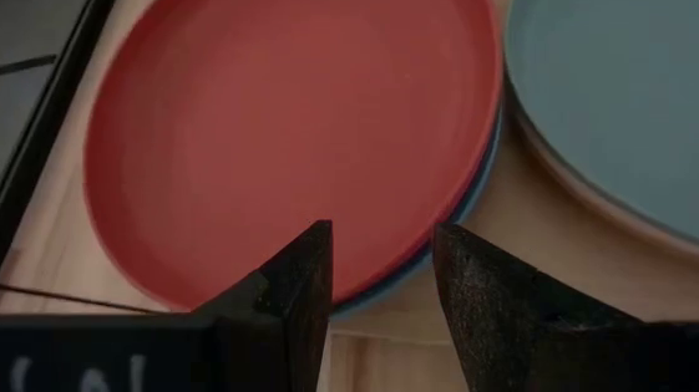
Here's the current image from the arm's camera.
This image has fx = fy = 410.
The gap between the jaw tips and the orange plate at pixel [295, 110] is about 11 centimetres.
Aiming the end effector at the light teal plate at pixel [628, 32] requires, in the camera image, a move up.
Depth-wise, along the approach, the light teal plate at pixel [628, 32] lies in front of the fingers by 9 centimetres.
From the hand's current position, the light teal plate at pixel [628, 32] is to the right.
